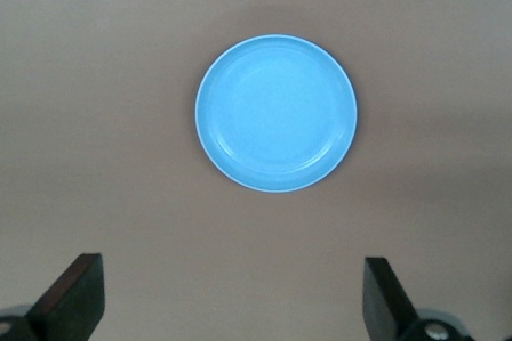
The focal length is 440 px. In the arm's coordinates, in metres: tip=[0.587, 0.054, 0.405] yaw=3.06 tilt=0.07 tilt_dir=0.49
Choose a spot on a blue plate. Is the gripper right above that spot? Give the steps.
Blue plate: at (276, 104)
Where the gripper would land: (274, 104)
Gap right in the picture ≈ 0.001 m
Gap up in the picture ≈ 0.000 m
Picture right, in the arm's axes = (cos(yaw), sin(yaw)) = (cos(3.06), sin(3.06)) = (-0.997, 0.082)
Picture up, in the arm's axes = (-sin(yaw), cos(yaw)) = (-0.082, -0.997)
Move = gap right · picture right + gap up · picture up = 0.001 · (-0.997, 0.082) + 0.000 · (-0.082, -0.997) = (-0.001, 0.000) m
New position = tip + move = (0.587, 0.054) + (-0.001, 0.000) = (0.586, 0.054) m
Length of the move = √((-0.001)² + 0.000²) = 0.001 m
Lined up (within 0.02 m)? 0.001 < 0.02, so yes
